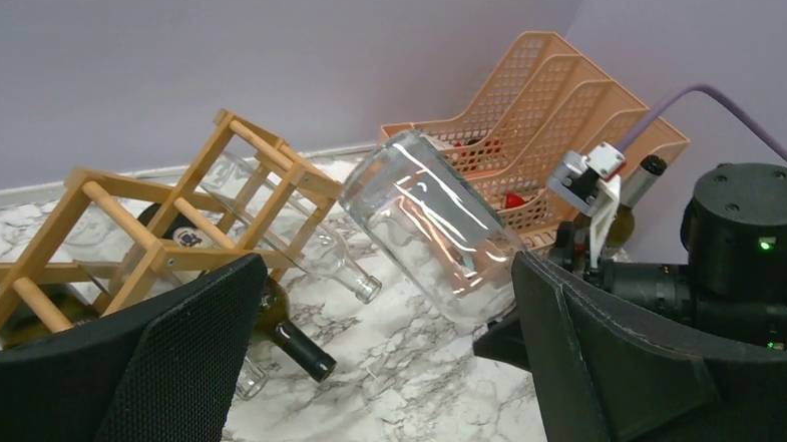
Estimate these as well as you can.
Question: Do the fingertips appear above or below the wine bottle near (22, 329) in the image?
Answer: above

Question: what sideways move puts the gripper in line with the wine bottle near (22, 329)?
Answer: 34.5 centimeters to the left

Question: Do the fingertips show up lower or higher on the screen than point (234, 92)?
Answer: lower

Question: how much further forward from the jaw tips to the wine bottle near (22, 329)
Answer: 8.9 centimeters

